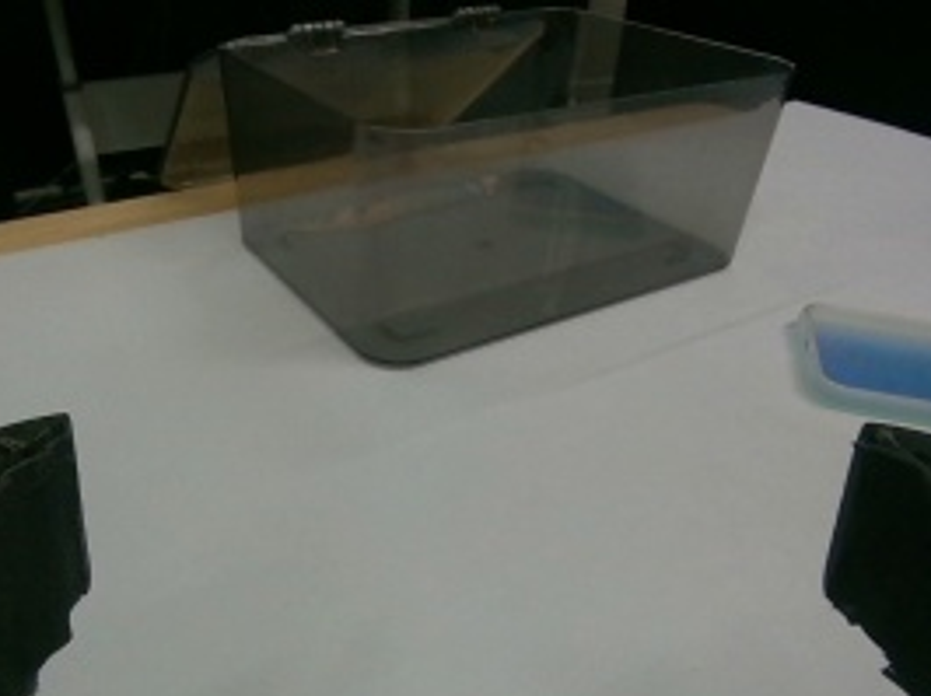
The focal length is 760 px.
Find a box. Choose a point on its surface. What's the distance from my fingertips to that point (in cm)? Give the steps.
Where the fingertips would meet: at (450, 470), depth ≈ 11.4 cm
Box: at (495, 162), depth ≈ 28.3 cm
Forward = object depth − fingertip depth = 28.3 − 11.4 = 16.9 cm
Right of the fingertips ≈ 3.1 cm
Down from the fingertips ≈ -10.4 cm
Distance = √(forward² + right² + down²) = √(16.9² + 3.1² + (-10.4)²) = 20.1 cm
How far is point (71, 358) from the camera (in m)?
0.324
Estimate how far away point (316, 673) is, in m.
0.205
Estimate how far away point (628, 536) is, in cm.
24.7
